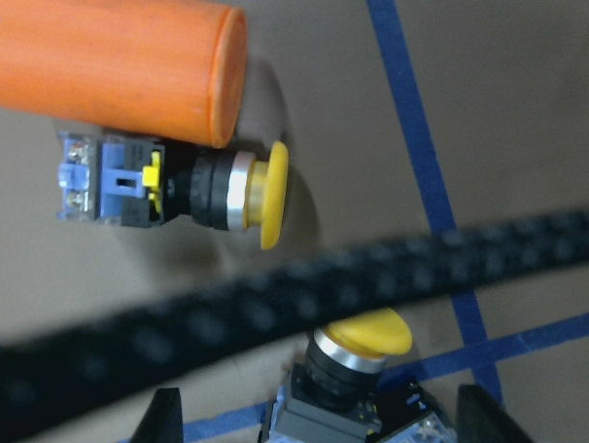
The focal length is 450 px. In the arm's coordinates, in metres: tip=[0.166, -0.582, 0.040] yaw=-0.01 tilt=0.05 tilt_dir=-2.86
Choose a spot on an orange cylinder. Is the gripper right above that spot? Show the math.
Orange cylinder: pixel (152, 67)
Where the gripper would land: (315, 383)
Error right in the picture ≈ -0.049 m
Error up in the picture ≈ 0.111 m
Picture right, in the arm's axes = (cos(yaw), sin(yaw)) = (cos(-0.01), sin(-0.01)) = (1.000, -0.010)
Picture up, in the arm's axes = (-sin(yaw), cos(yaw)) = (0.010, 1.000)
Move = error right × picture right + error up × picture up = -0.049 × (1.000, -0.010) + 0.111 × (0.010, 1.000) = (-0.048, 0.111) m
Goal = tip + move = (0.166, -0.582) + (-0.048, 0.111) = (0.118, -0.471) m
Length of the move = √((-0.048)² + 0.111²) = 0.121 m
Lined up (within 0.02 m)? 0.121 ≥ 0.02, so no
